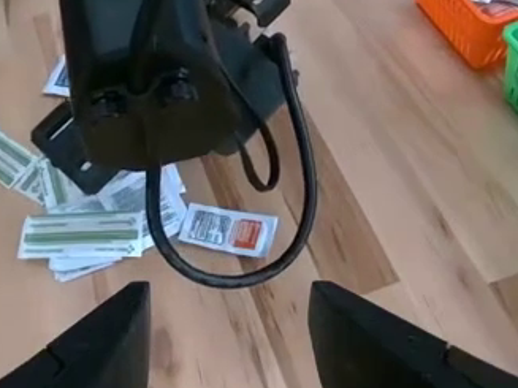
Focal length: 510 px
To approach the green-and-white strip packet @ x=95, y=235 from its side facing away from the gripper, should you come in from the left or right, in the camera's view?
left
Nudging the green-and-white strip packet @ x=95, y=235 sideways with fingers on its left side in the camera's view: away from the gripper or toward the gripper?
toward the gripper
